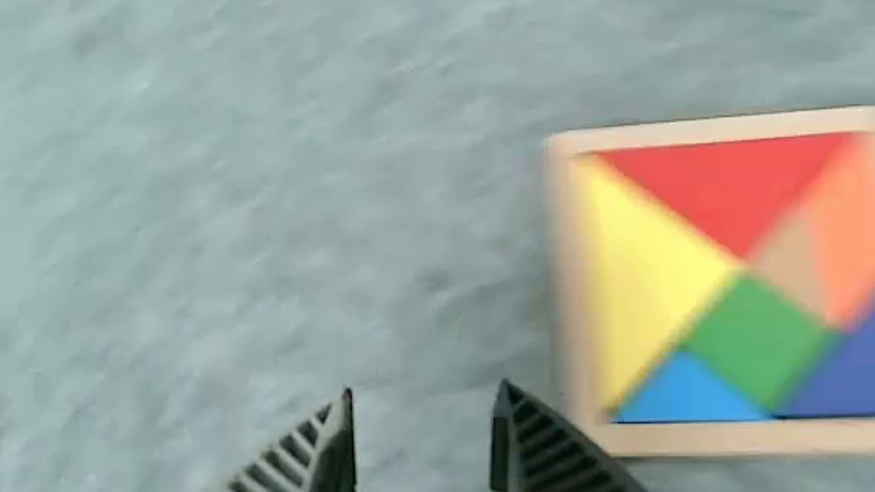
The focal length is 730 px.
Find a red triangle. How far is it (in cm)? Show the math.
Position in the image: (730, 188)
Endpoints: (726, 142), (734, 251)
Size in pixels = √((734 − 726)² + (251 − 142)²) = 109 px
Actual size ≈ 4.0 cm
Distance = focal length × actual size / size in pixels = 730 × 4.0 / 109 = 26.8 cm
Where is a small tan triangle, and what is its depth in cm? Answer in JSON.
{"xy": [784, 258], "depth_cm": 25.4}
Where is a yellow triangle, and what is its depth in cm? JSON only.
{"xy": [657, 271], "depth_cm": 25.4}
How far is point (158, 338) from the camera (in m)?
0.28
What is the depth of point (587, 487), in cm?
10.1
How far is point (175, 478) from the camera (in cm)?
26.7
